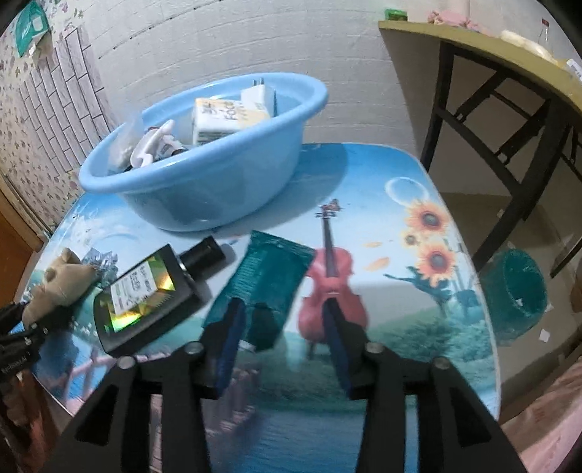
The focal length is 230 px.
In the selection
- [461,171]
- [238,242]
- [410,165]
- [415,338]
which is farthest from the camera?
[461,171]

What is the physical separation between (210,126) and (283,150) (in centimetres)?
5.8

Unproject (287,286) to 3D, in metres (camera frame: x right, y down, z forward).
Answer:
(-0.002, 0.035, 0.159)

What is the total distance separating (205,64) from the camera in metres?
0.514

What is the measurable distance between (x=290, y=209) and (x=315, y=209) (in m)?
0.023

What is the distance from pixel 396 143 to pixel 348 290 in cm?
75.2

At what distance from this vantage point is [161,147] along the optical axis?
17.0 centimetres

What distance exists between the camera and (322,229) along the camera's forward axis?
0.636 ft

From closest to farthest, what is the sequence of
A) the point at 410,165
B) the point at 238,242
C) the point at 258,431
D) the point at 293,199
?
the point at 258,431 < the point at 238,242 < the point at 293,199 < the point at 410,165

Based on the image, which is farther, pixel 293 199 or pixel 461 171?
pixel 461 171

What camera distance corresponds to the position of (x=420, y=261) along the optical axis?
0.163m

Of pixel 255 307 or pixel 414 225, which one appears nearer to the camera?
pixel 255 307

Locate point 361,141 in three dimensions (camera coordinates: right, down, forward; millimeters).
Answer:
(244, -325, 728)

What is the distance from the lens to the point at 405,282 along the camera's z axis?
0.154 metres

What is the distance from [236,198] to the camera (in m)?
0.175

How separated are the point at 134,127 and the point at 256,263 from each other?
185mm

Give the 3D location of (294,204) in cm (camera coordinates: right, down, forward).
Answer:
(0.3, -2.9, 21.7)

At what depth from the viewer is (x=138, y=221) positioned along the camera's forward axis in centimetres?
23.1

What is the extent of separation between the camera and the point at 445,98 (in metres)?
0.457

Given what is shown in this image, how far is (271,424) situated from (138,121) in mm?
280

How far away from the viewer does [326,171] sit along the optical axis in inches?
9.82

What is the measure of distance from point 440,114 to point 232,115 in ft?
2.029

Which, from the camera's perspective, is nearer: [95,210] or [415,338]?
[415,338]
